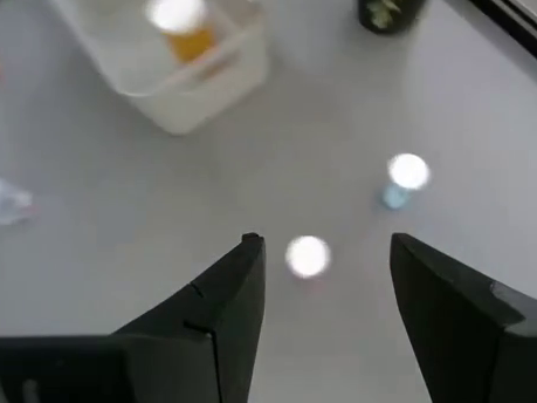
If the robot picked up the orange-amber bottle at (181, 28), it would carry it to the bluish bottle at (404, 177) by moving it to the right in the frame.
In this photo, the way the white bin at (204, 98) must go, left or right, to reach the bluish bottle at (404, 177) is right.
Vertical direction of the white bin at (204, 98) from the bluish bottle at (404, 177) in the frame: up
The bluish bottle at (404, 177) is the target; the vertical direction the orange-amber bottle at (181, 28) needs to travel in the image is down.
